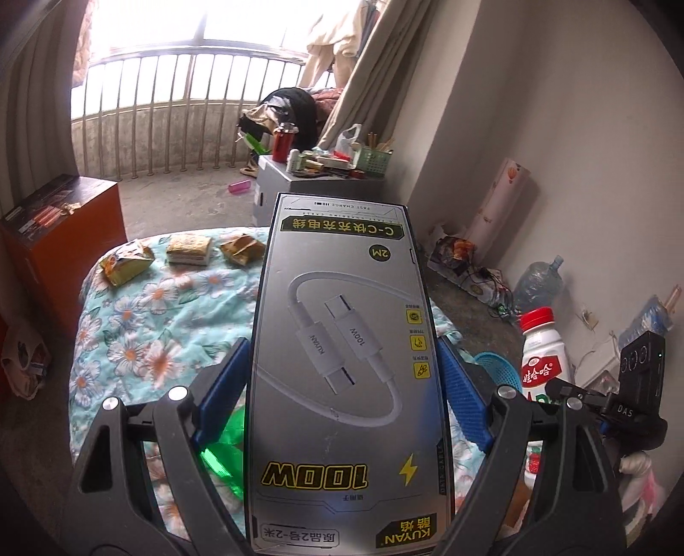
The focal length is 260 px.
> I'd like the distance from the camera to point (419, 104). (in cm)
Roughly 114.5 cm
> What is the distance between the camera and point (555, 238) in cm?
Roughly 121.0 cm
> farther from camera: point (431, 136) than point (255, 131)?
No
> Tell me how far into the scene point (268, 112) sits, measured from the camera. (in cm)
Roughly 130.2 cm
